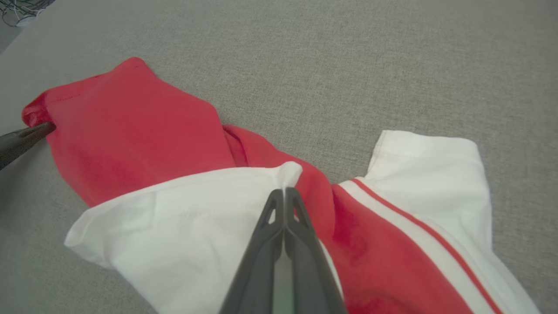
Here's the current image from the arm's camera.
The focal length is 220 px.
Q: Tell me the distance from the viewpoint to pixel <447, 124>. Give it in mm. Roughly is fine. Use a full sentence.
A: Looking through the camera, pixel <447, 124> is about 150 mm away.
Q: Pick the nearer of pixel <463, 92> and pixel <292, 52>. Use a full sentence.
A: From the camera's viewpoint, the closer of pixel <463, 92> and pixel <292, 52> is pixel <463, 92>.
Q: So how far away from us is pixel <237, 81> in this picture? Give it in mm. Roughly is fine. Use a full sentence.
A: Measured from the camera, pixel <237, 81> is 194 mm away.
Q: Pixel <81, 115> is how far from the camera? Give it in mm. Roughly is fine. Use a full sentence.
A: The distance from the camera to pixel <81, 115> comes out to 196 mm.
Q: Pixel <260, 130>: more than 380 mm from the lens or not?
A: no
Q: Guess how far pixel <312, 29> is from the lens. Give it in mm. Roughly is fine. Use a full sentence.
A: Pixel <312, 29> lies at roughly 206 mm from the camera.
